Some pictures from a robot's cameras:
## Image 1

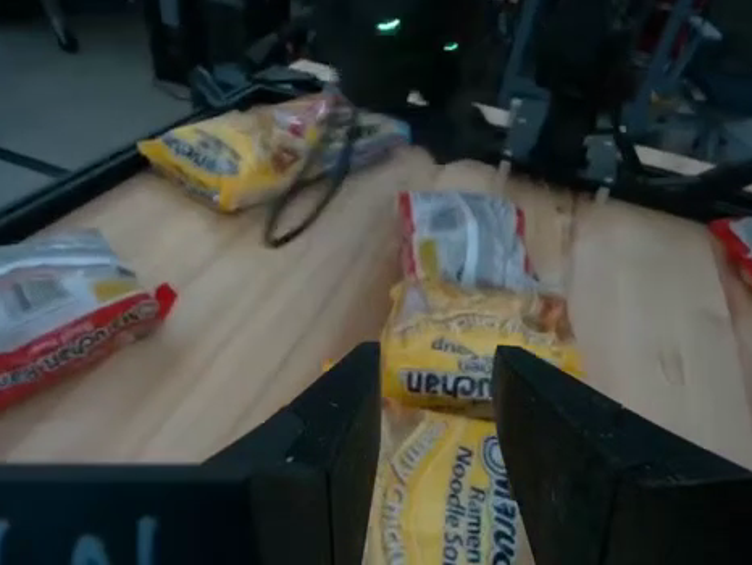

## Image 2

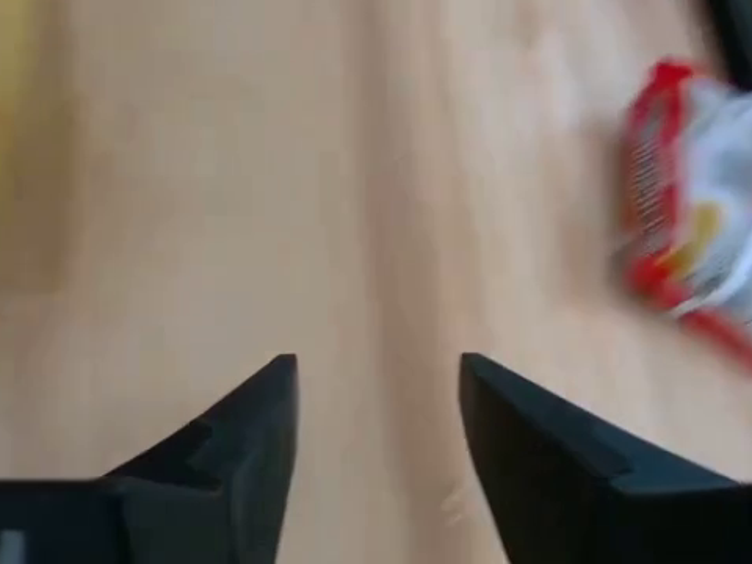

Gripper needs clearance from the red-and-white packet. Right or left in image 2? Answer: left
